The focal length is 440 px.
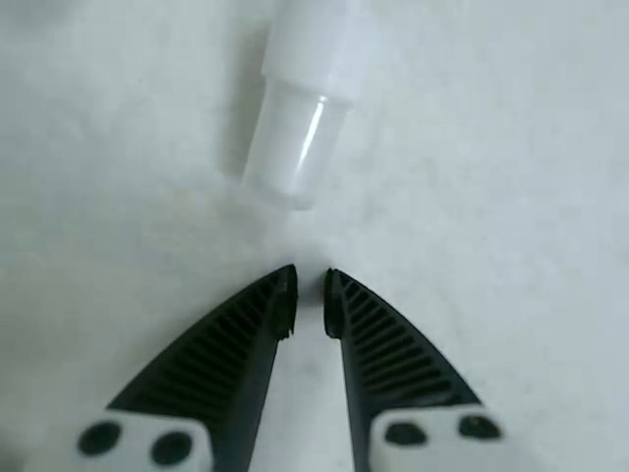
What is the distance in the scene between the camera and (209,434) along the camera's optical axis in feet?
0.26

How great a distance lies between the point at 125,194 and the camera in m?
0.12

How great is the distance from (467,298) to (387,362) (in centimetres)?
6.9

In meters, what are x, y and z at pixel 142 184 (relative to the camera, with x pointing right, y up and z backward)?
(-0.049, 0.014, -0.119)

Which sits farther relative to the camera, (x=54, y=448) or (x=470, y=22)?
(x=470, y=22)

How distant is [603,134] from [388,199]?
7.5 cm

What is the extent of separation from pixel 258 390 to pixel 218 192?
2.12 inches

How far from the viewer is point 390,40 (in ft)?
0.40

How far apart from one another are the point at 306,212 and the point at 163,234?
41 mm

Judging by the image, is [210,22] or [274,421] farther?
[274,421]

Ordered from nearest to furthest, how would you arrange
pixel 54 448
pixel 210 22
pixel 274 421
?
pixel 54 448
pixel 210 22
pixel 274 421

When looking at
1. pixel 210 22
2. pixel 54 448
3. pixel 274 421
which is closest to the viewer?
pixel 54 448

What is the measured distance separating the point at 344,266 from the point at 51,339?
87 mm

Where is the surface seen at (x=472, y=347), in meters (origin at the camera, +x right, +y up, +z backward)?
(0.053, -0.040, -0.161)

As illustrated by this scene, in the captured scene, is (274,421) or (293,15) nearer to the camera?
(293,15)

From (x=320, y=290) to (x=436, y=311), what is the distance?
0.04 meters

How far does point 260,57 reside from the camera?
4.56 inches

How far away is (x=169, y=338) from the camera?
13.3 centimetres

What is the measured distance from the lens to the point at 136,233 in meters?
0.12

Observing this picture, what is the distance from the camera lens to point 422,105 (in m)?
0.13

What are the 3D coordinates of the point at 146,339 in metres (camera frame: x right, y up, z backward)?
(-0.052, -0.030, -0.131)

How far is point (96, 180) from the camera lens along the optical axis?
0.12 meters

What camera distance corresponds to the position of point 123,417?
0.255ft
